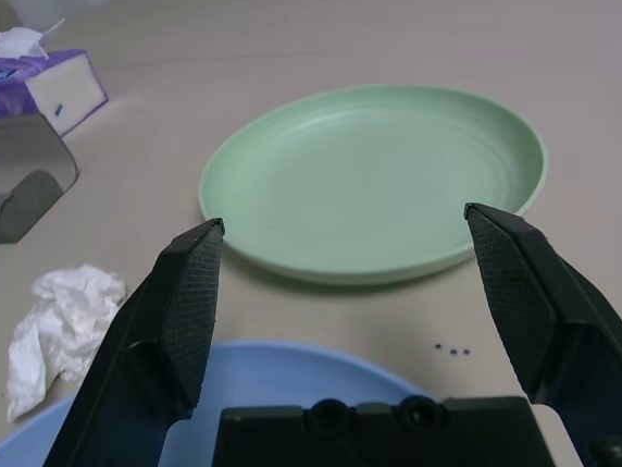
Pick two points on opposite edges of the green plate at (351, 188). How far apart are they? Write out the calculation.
True span ≈ 19.3 cm
Opposite edges: (202, 214), (546, 156)
Span in the image = √((546 − 202)² + (214 − 156)²) = 349 px
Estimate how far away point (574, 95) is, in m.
0.32
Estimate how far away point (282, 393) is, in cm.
15.8
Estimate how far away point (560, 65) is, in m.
0.36
